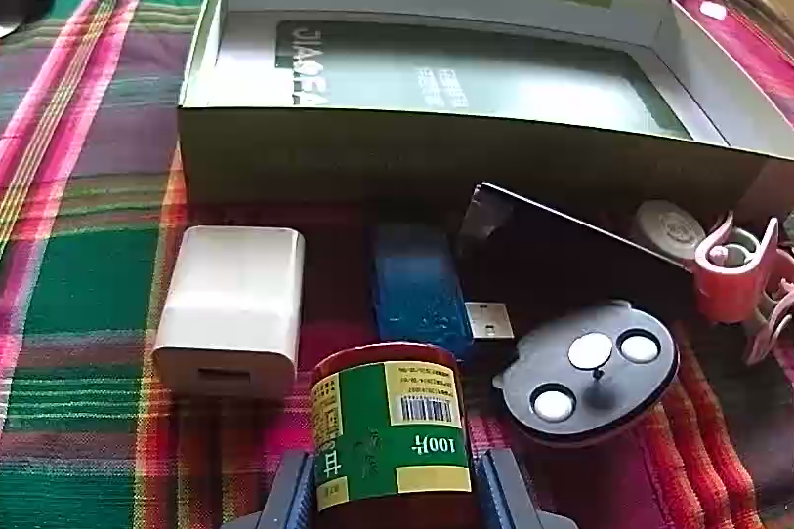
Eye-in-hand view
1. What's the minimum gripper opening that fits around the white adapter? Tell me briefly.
About 3.2 cm.
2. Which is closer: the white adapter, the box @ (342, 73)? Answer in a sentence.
The white adapter is nearer the lens.
